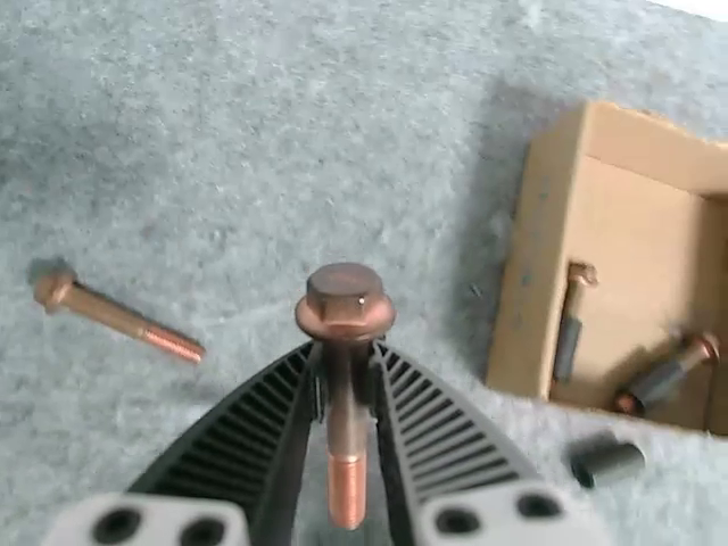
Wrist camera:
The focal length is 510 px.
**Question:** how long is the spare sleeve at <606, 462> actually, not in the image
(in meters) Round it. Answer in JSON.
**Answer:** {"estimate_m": 0.04}

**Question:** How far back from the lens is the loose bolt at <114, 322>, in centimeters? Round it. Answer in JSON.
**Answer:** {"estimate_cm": 23}

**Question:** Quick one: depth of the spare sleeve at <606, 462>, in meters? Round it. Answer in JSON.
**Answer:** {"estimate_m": 0.27}

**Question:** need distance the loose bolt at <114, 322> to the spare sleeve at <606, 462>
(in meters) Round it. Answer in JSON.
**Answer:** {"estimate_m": 0.26}

